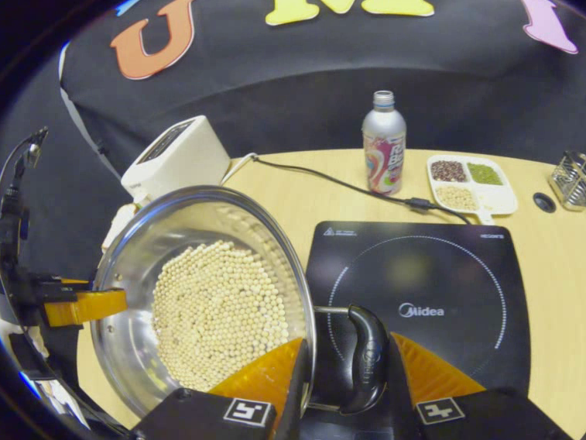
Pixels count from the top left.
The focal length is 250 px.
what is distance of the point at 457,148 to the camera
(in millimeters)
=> 513 mm
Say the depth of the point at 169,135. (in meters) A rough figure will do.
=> 0.50 m
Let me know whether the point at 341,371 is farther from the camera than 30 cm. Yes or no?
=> No
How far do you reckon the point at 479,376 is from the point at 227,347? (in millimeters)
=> 248 mm
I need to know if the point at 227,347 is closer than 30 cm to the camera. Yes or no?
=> Yes
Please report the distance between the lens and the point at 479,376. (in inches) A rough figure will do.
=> 6 in
